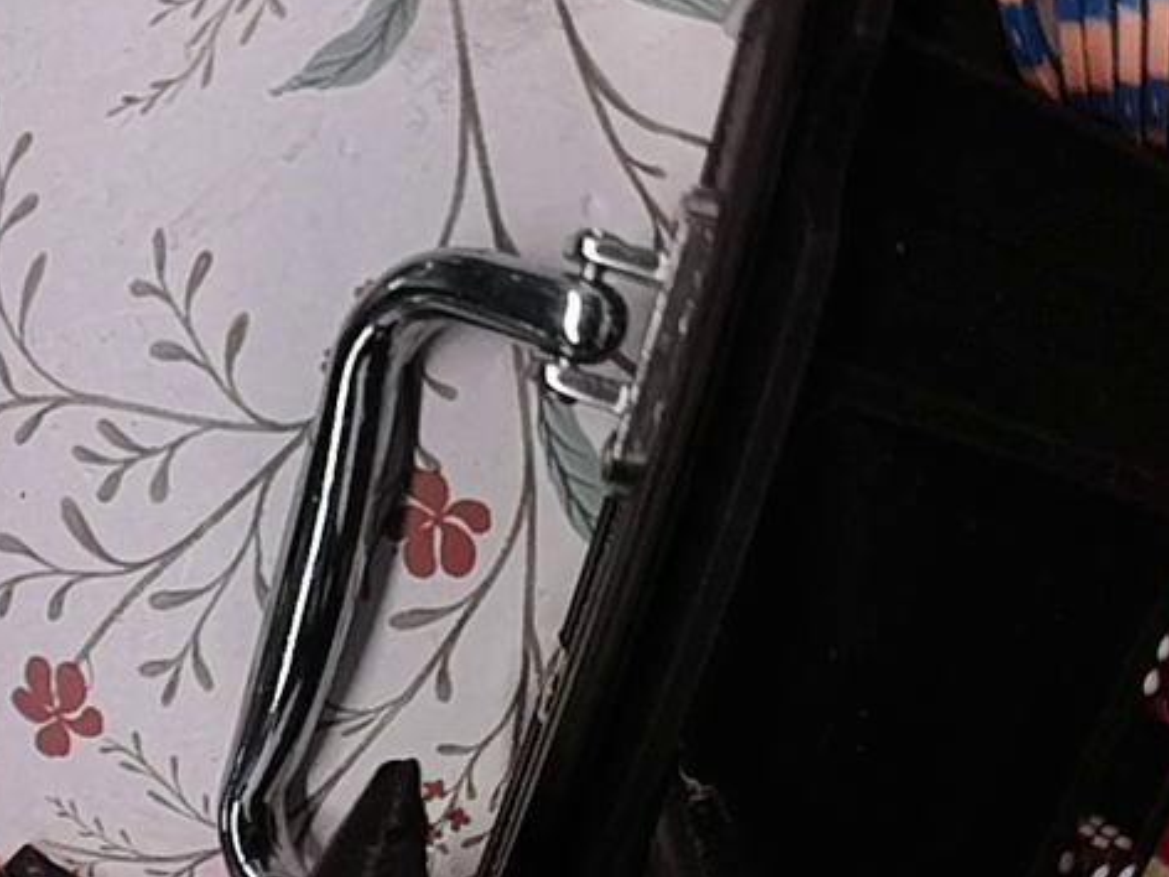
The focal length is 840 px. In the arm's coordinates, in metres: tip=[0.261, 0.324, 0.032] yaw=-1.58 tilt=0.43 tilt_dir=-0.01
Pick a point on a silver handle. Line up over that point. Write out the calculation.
Silver handle: at (565, 315)
Where the gripper would land: (535, 793)
Offset right in the picture ≈ 0.004 m
Offset up in the picture ≈ 0.057 m
Picture right, in the arm's axes = (cos(yaw), sin(yaw)) = (cos(-1.58), sin(-1.58)) = (-0.009, -1.000)
Picture up, in the arm's axes = (-sin(yaw), cos(yaw)) = (1.000, -0.009)
Move = offset right · picture right + offset up · picture up = 0.004 · (-0.009, -1.000) + 0.057 · (1.000, -0.009) = (0.057, -0.005) m
Goal = tip + move = (0.261, 0.324) + (0.057, -0.005) = (0.318, 0.319) m
Length of the move = √(0.057² + (-0.005)²) = 0.057 m
Lined up already (within 0.02 m)? 0.057 ≥ 0.02, so no
